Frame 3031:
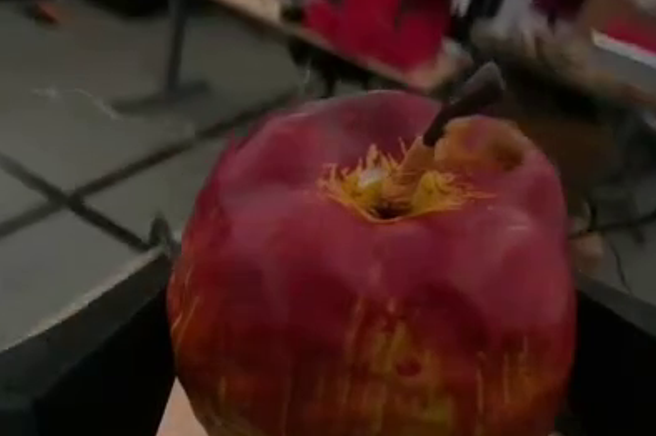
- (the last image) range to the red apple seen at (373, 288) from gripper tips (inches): 1.2
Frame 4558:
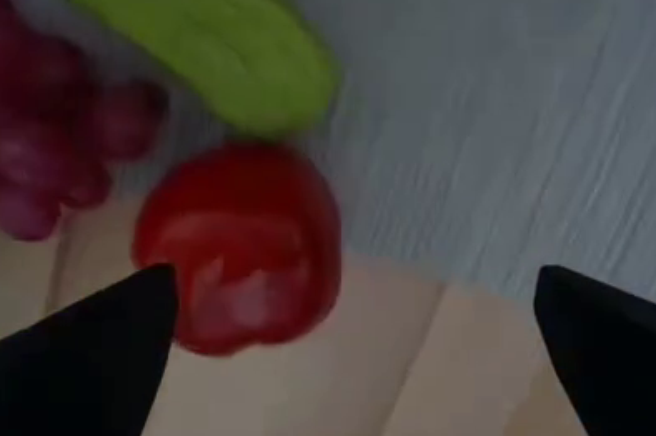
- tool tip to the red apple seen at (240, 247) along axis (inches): 1.5
